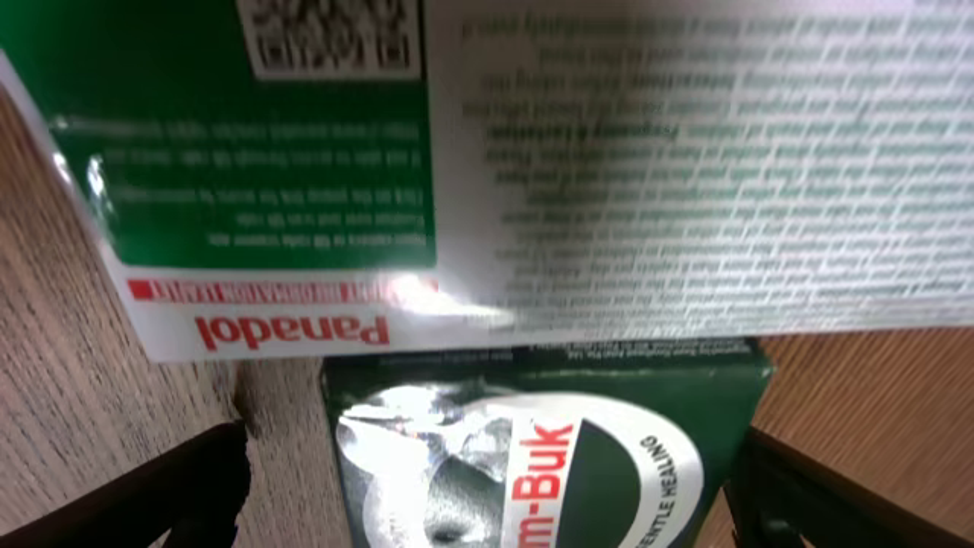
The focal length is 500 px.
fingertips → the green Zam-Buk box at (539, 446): 2.2 centimetres
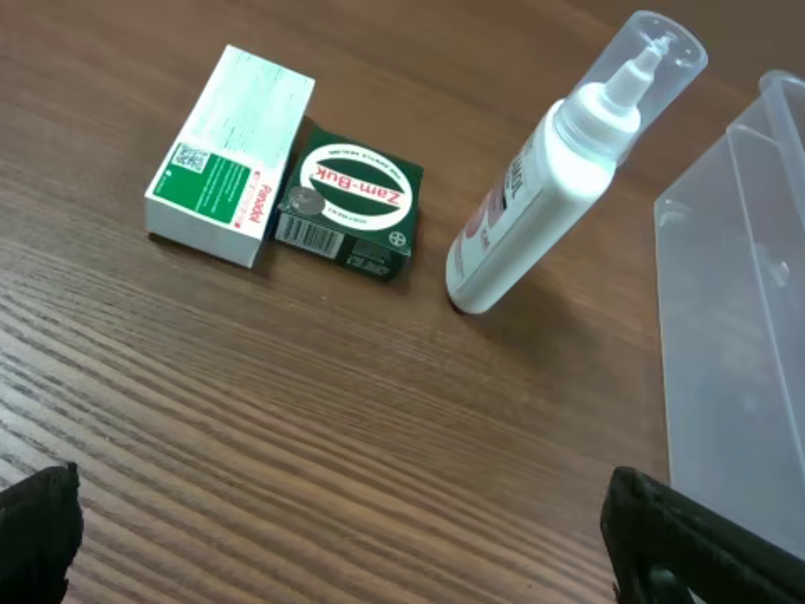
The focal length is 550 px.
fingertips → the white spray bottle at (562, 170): 15.6 centimetres
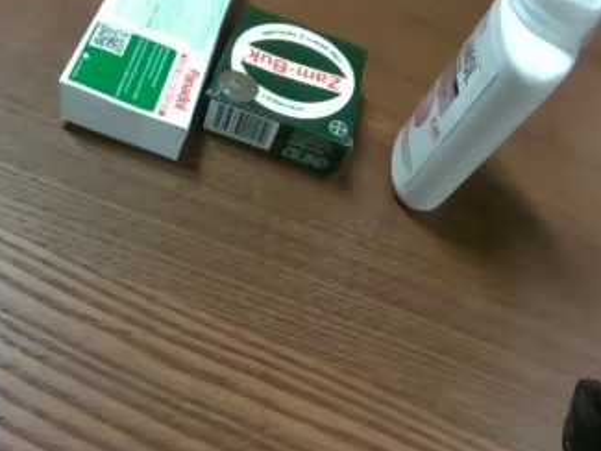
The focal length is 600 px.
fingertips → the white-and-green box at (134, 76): 17.0 centimetres
